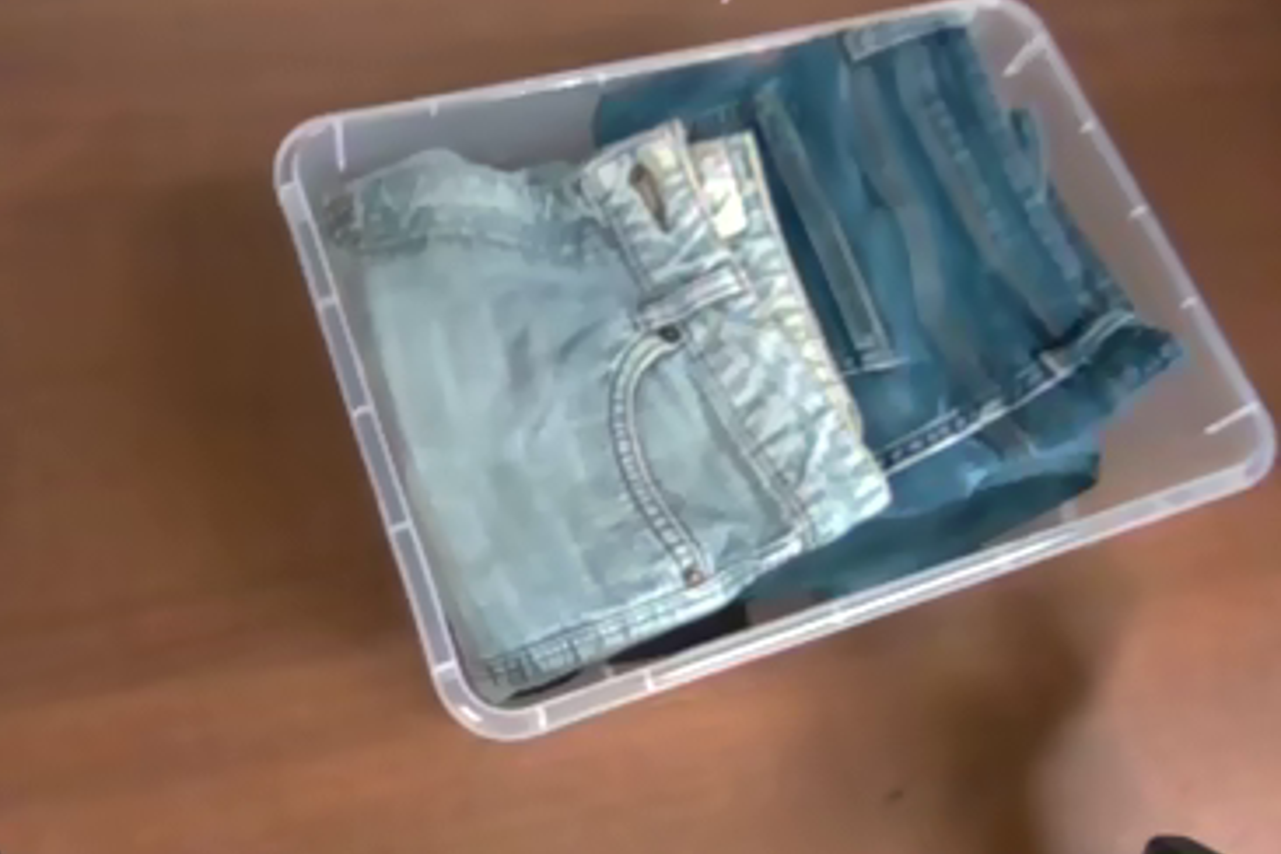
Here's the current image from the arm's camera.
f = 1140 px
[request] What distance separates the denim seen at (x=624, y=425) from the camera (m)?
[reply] 0.474 meters
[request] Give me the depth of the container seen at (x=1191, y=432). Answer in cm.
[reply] 52.4 centimeters
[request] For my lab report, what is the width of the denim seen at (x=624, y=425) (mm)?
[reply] 184 millimeters
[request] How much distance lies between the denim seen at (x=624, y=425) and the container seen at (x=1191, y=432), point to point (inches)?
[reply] 10.6 inches
